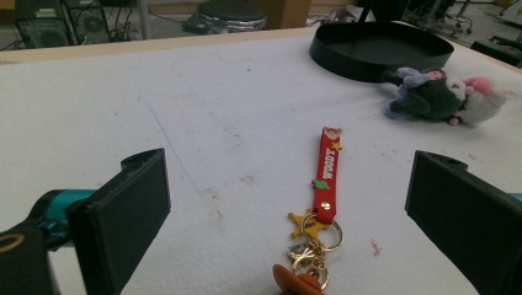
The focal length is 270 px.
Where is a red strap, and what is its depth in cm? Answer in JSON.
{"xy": [325, 209], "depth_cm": 19.8}
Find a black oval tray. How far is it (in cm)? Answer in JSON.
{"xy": [360, 49], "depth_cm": 49.5}
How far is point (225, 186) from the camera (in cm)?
21.0
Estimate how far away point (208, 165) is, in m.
0.23
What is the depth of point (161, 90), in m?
0.30
